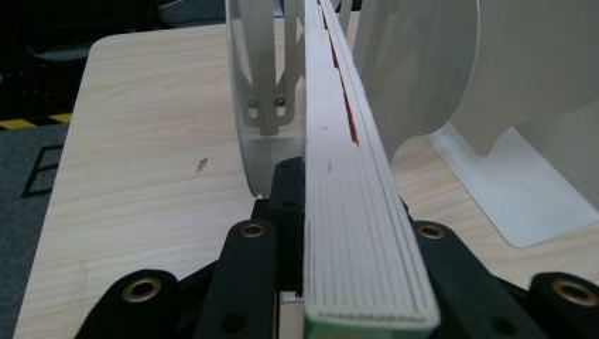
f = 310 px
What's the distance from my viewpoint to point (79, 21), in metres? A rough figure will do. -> Roughly 1.23 m.
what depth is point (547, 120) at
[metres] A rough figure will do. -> 0.25 m from the camera.
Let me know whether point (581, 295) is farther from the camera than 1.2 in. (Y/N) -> Y
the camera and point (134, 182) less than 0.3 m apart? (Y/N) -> Y
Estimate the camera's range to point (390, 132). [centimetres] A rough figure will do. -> The camera is 20 cm from point (390, 132).
